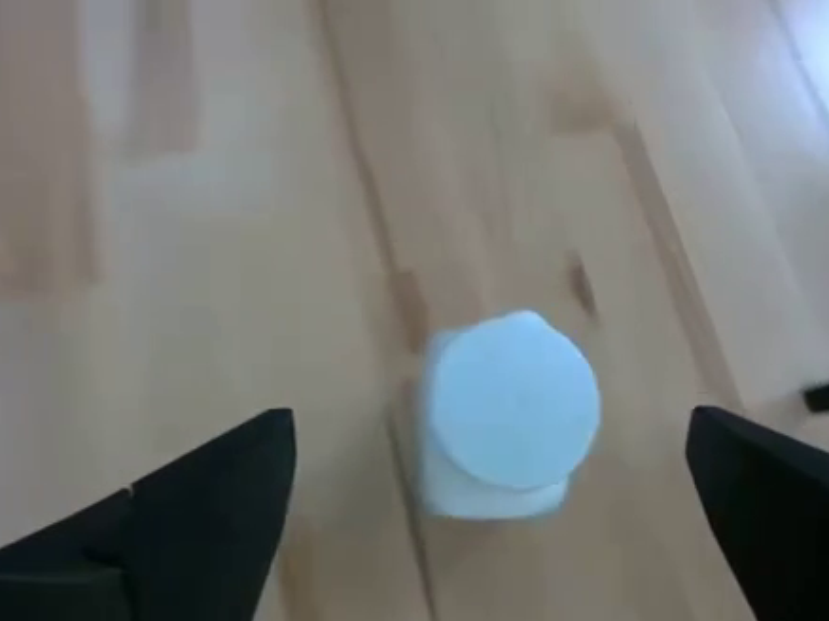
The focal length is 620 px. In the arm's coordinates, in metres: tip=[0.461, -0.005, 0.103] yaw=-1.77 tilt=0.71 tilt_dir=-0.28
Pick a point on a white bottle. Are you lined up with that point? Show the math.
White bottle: pixel (510, 409)
Spot straight below the gripper: (492, 465)
Gap right in the image ≈ 0.005 m
Gap up in the image ≈ 0.012 m
Image right, in the arm's axes = (cos(yaw), sin(yaw)) = (cos(-1.77), sin(-1.77)) = (-0.198, -0.980)
Image up, in the arm's axes = (-sin(yaw), cos(yaw)) = (0.980, -0.198)
Move = gap right × image right + gap up × image up = 0.005 × (-0.198, -0.980) + 0.012 × (0.980, -0.198) = (0.011, -0.007) m
New position = tip + move = (0.461, -0.005) + (0.011, -0.007) = (0.472, -0.012) m
Distance to move = √(0.011² + (-0.007)²) = 0.013 m
Lined up (within 0.02 m)? 0.013 < 0.02, so yes
